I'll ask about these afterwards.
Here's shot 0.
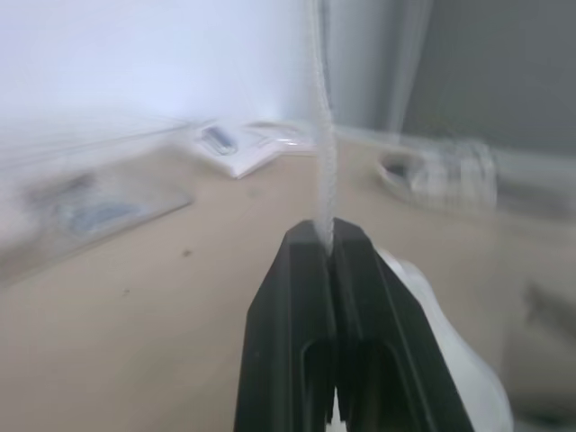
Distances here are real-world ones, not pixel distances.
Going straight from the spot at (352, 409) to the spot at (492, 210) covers 44.9 centimeters.
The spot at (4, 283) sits 28.0 centimeters from the camera.
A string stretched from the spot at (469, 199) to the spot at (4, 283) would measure 49.6 centimeters.
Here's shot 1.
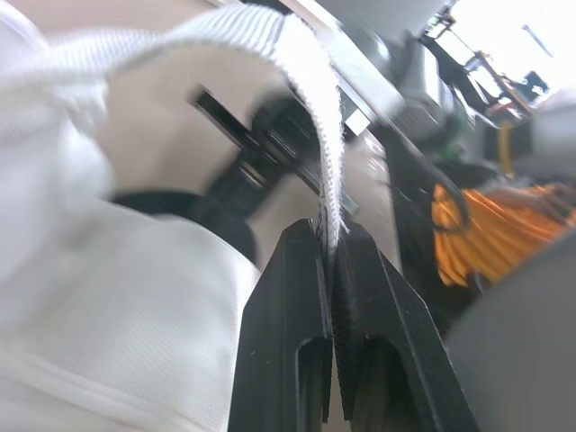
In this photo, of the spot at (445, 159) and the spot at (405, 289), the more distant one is the spot at (445, 159).
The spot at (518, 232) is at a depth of 98.1 centimeters.
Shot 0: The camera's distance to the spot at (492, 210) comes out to 44.1 centimeters.
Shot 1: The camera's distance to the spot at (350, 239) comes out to 7.6 centimeters.
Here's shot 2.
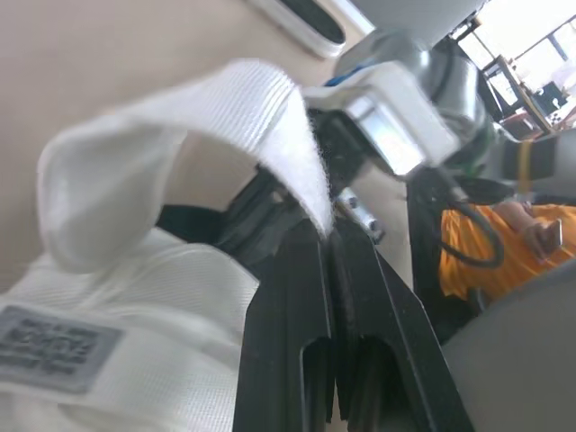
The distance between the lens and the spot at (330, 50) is 43.9 centimeters.
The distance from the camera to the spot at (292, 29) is 41.5 centimeters.
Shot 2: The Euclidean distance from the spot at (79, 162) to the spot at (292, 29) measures 38.6 centimeters.
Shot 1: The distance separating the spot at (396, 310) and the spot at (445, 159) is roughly 33.3 centimeters.
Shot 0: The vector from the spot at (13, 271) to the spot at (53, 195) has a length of 14.2 centimeters.
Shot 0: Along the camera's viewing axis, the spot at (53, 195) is 40.2 centimeters out.
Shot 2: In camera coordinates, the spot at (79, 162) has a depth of 9.2 centimeters.
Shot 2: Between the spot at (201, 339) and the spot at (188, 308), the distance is 1.4 centimeters.
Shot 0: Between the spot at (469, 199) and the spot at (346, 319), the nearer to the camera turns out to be the spot at (346, 319).
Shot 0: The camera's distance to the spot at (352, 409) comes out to 6.5 centimeters.
